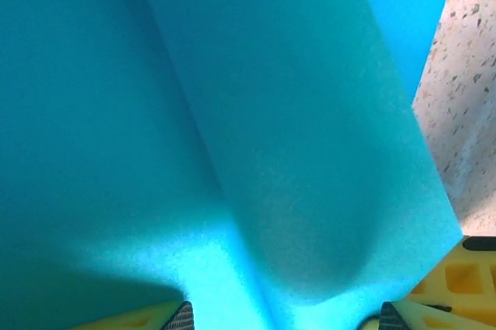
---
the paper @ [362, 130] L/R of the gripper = right
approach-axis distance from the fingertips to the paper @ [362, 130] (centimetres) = 1.7
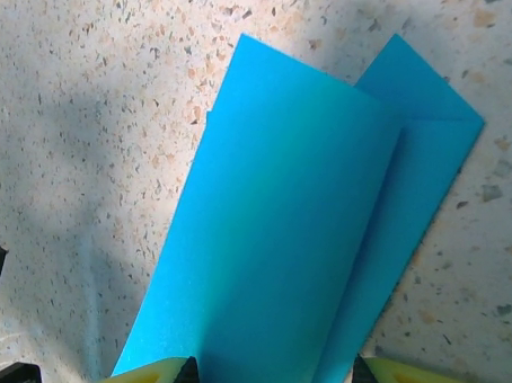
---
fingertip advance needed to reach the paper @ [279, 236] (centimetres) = 0.5
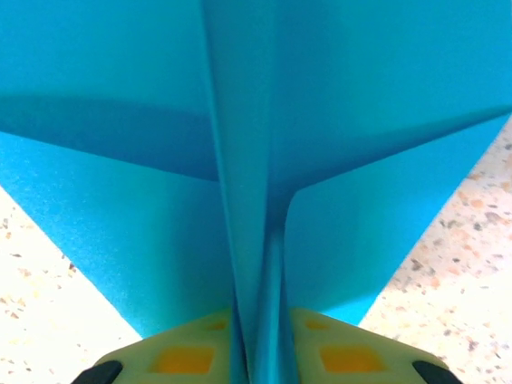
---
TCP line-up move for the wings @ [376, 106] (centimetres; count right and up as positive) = [2.5, 5.4]
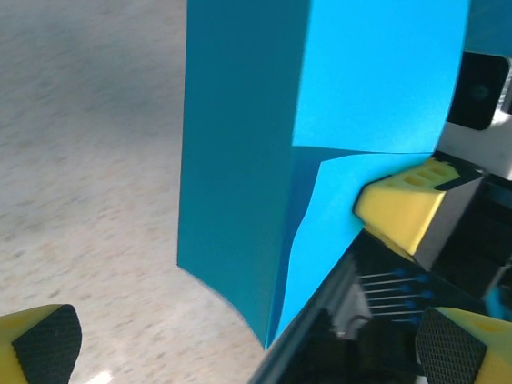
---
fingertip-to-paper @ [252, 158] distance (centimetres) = 6.7
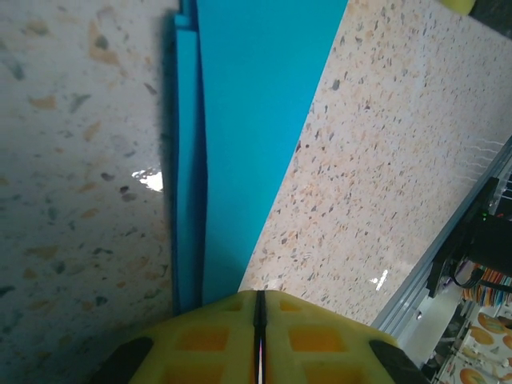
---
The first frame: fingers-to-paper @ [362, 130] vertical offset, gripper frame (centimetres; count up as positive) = 4.0
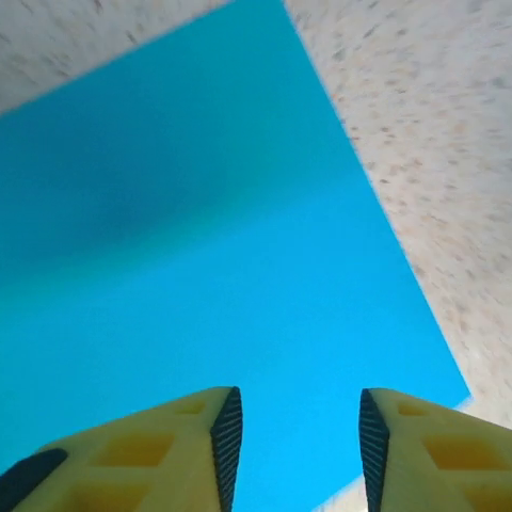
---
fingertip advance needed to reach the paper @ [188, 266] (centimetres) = 6.6
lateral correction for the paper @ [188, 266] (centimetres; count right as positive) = -4.1
